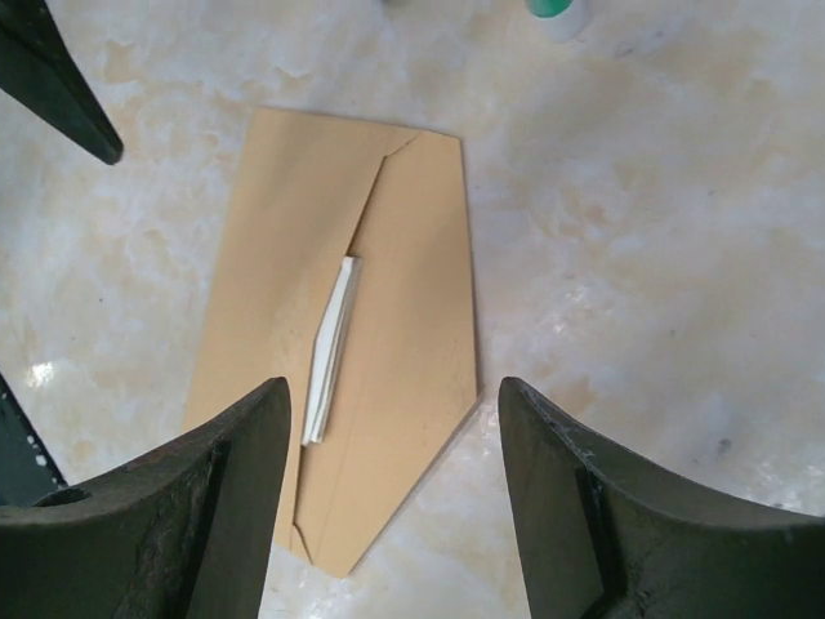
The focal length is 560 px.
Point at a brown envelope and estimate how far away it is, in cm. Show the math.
Position in the image: (349, 186)
Opposite edges: (299, 554), (388, 125)
Apparent span = √((388 - 299)² + (554 - 125)²) = 438 px
Actual span ≈ 22.0 cm
Depth = focal length · actual span / apparent span = 560 · 22.0 / 438 = 28.1 cm
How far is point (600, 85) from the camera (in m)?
0.226
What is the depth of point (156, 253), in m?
0.341
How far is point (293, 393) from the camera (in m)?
0.288
